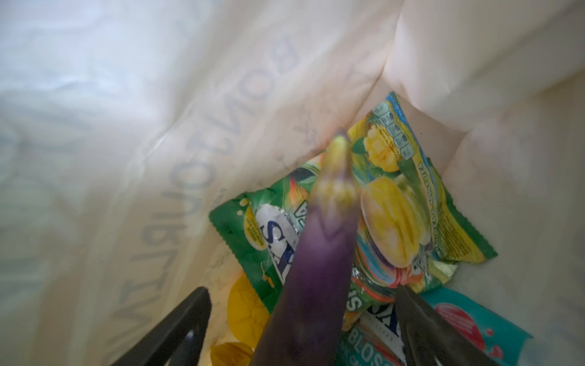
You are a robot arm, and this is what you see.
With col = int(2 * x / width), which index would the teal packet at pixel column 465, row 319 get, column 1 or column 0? column 1
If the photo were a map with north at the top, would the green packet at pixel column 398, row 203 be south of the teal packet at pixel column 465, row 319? no
